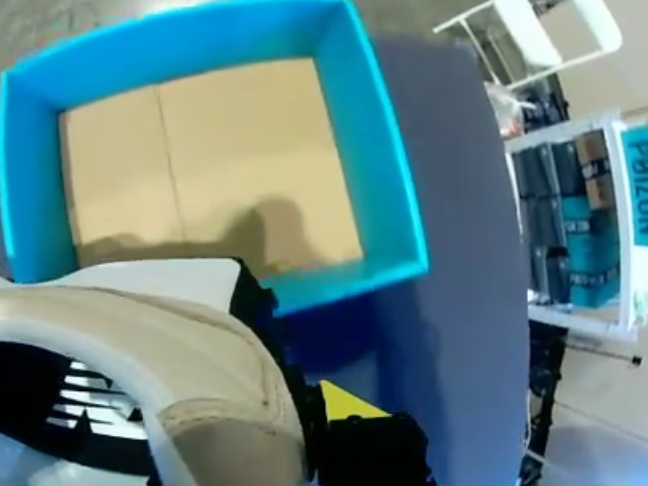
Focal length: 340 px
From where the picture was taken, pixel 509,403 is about 21in away.
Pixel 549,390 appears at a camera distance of 60in.
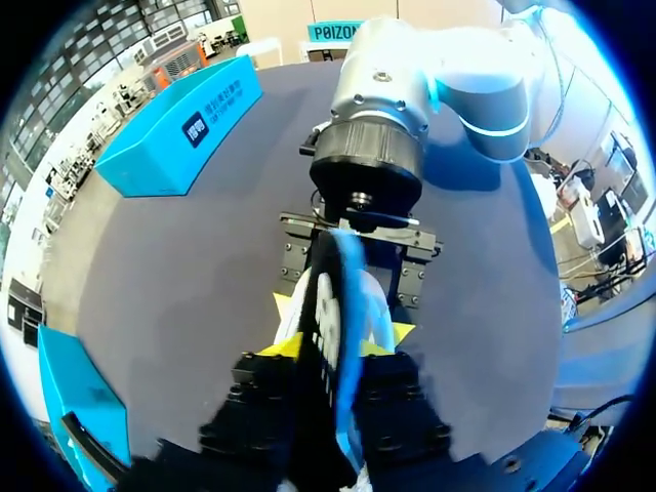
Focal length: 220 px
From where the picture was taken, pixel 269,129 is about 14in away.
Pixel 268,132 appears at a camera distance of 14in.
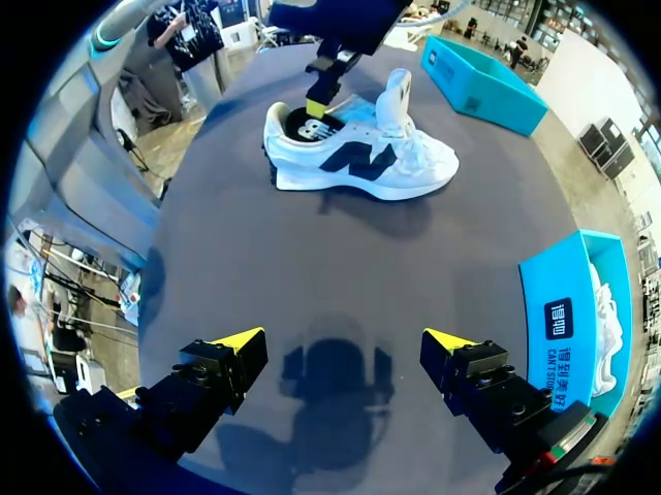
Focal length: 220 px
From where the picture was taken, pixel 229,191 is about 12in away.
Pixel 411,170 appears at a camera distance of 11in.
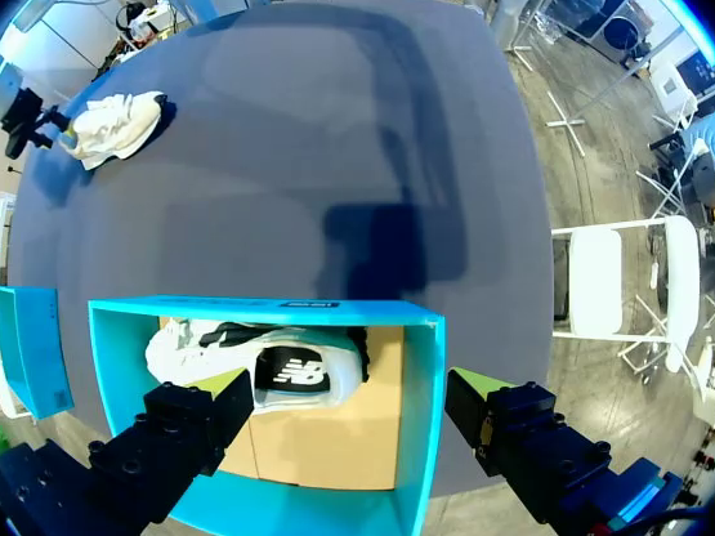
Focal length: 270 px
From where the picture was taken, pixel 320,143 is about 14in away.
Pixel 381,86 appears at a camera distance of 14in.
